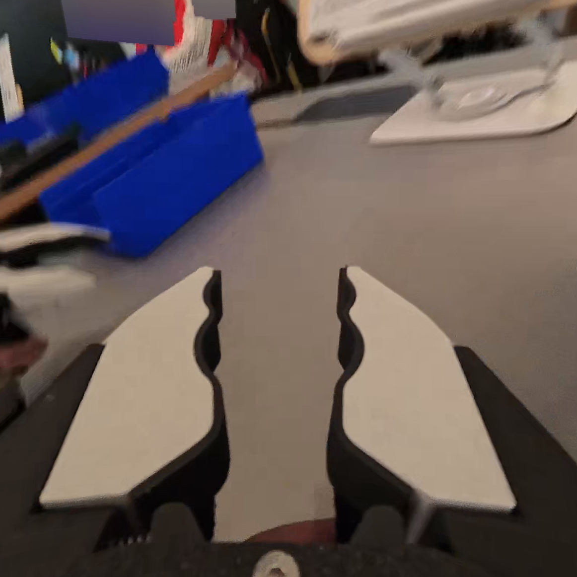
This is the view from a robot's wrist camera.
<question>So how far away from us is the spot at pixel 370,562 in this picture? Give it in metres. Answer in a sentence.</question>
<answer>Measured from the camera, the spot at pixel 370,562 is 0.050 m away.</answer>
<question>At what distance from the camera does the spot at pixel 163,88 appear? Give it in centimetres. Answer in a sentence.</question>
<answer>The z-distance from the camera to the spot at pixel 163,88 is 101.7 cm.</answer>
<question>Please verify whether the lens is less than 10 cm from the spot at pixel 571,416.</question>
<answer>no</answer>
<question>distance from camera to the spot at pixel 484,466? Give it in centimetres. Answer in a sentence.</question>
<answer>The z-distance from the camera to the spot at pixel 484,466 is 6.6 cm.</answer>
